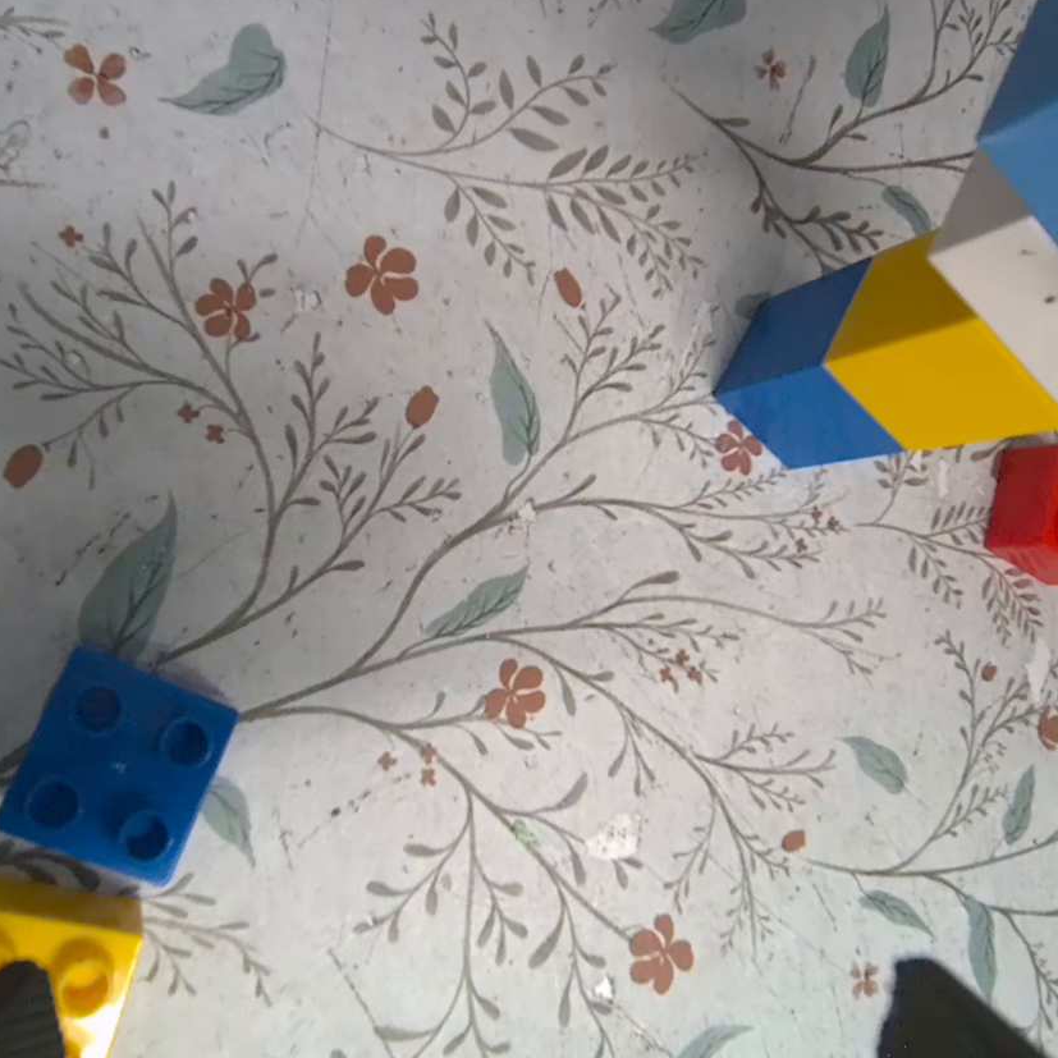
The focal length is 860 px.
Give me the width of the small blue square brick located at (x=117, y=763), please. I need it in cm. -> I'd say 3.1 cm.
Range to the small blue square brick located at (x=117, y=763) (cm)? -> Estimated at 15.3 cm.
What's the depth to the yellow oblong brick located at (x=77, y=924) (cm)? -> The yellow oblong brick located at (x=77, y=924) sits about 15.0 cm away.
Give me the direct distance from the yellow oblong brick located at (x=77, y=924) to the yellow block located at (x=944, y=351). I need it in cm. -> Roughly 19.0 cm.
